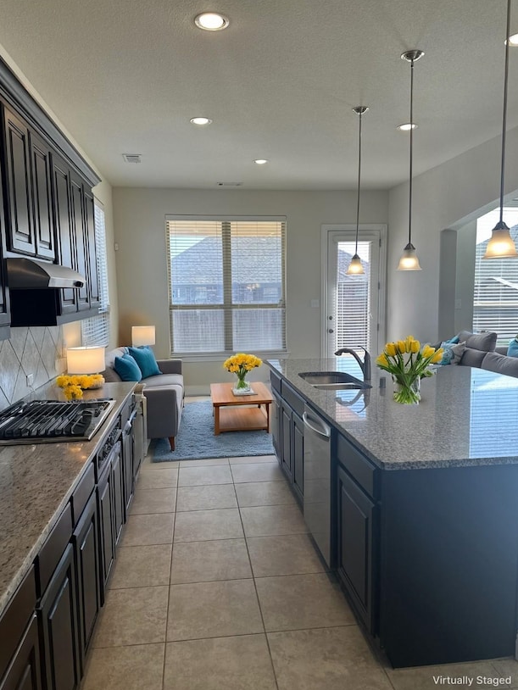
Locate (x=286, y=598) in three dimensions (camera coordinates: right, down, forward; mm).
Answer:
(140, 1269, 2360)

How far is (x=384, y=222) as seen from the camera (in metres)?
7.04

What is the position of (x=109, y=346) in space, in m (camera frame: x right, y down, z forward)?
(-1.88, 0.02, 5.93)

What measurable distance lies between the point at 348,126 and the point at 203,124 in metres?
1.26

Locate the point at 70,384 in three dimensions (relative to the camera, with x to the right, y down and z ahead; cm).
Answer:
(-127, 27, 317)

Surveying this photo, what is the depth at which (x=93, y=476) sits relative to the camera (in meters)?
2.07

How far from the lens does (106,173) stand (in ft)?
18.6

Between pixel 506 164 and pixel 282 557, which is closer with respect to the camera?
pixel 282 557

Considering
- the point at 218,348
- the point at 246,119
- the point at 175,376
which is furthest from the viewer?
the point at 218,348

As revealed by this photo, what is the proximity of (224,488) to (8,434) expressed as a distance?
6.25 feet

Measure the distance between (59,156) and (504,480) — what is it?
111 inches

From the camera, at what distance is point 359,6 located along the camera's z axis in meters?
2.35

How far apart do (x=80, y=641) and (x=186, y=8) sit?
9.38ft

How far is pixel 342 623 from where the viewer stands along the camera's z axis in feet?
7.14

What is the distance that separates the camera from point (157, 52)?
2.76 meters

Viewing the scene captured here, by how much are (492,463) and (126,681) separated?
5.38ft

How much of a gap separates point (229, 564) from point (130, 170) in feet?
15.0

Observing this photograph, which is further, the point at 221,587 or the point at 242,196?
the point at 242,196

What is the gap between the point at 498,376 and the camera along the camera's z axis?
3.22m

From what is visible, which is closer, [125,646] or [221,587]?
[125,646]

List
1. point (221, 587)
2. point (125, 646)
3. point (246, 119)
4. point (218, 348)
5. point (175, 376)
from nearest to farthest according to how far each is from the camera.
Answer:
point (125, 646)
point (221, 587)
point (246, 119)
point (175, 376)
point (218, 348)

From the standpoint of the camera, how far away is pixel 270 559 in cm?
271

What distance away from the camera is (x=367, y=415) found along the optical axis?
225 centimetres
